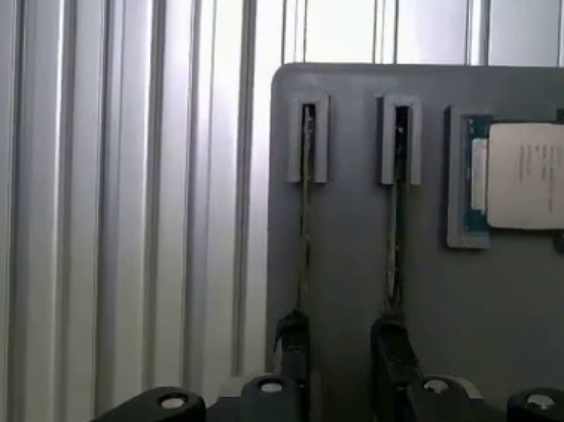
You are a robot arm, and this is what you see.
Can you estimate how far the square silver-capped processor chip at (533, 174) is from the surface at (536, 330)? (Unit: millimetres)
67

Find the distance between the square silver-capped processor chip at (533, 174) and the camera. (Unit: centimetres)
22.7

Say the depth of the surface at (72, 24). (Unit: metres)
0.255

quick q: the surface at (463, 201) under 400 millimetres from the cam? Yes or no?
Yes

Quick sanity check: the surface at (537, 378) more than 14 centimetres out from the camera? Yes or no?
Yes

